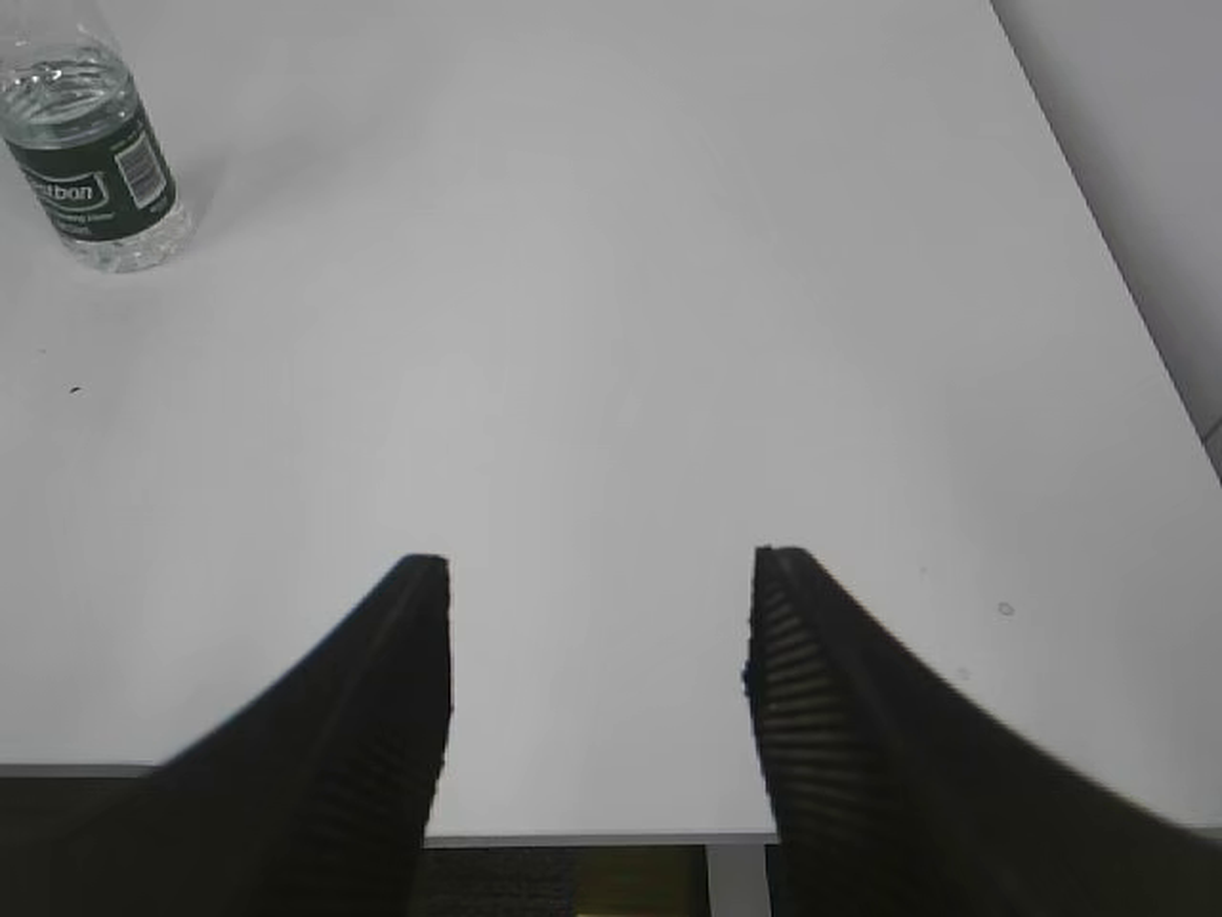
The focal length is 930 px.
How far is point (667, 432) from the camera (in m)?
0.447
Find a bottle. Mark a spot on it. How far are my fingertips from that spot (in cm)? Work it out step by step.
Where the fingertips would meet: at (607, 620), depth ≈ 12.1 cm
Bottle: at (94, 161), depth ≈ 43.1 cm
Ahead = object depth - fingertip depth = 43.1 - 12.1 = 31.0 cm
Right of the fingertips ≈ -23.7 cm
Down from the fingertips ≈ -14.5 cm
Distance = √(ahead² + right² + down²) = √(31.0² + (-23.7)² + (-14.5)²) = 41.6 cm
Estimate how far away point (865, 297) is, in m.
0.513
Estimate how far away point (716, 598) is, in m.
0.397
